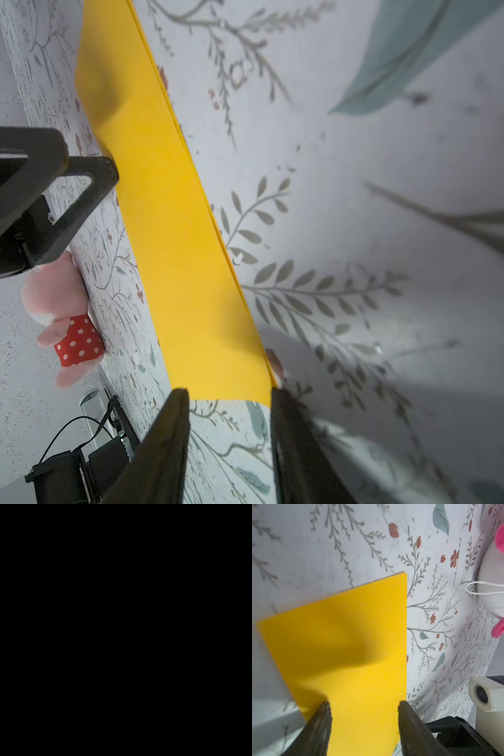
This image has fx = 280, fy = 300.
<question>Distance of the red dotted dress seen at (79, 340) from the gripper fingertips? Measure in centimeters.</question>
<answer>42.8 centimeters.</answer>
